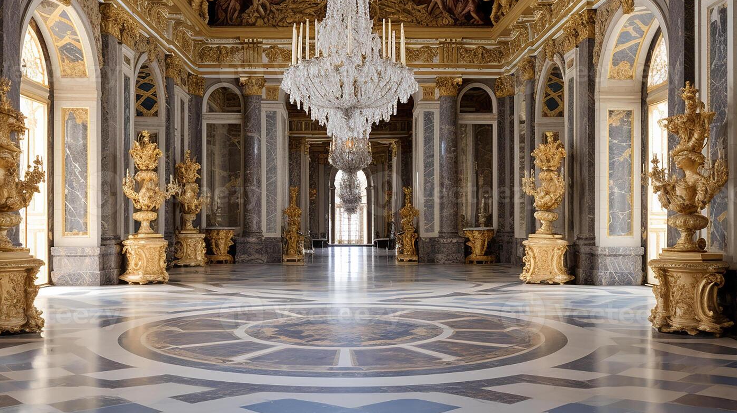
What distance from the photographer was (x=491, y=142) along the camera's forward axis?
67.8ft

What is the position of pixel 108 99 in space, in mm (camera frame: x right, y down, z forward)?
(-4630, -1907, 12584)

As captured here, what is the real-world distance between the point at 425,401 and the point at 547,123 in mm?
13176

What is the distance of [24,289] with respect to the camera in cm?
742

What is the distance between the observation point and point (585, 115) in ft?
42.8

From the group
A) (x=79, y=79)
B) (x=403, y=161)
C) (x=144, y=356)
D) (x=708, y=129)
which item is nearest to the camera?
(x=144, y=356)

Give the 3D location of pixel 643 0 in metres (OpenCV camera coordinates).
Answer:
(4.14, -3.11, 10.88)

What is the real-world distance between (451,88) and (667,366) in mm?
14193

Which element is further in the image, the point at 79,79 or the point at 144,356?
the point at 79,79

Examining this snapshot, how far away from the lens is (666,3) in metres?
10.2

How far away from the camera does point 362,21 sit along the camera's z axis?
12.5m

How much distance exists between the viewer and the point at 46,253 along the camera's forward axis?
12073 mm

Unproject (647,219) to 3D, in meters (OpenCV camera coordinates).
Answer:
(5.00, 0.23, 12.89)

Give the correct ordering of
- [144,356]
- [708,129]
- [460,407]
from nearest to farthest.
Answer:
[460,407], [144,356], [708,129]

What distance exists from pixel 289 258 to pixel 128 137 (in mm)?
6940

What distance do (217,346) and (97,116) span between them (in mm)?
7290

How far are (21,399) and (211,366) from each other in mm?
1447

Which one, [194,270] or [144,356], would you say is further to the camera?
[194,270]

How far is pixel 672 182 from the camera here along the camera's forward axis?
25.6 feet

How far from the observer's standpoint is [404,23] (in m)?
19.3

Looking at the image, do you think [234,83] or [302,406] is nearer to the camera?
[302,406]

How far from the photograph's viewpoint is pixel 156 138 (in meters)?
16.2

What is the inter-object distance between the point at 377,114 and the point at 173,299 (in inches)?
217
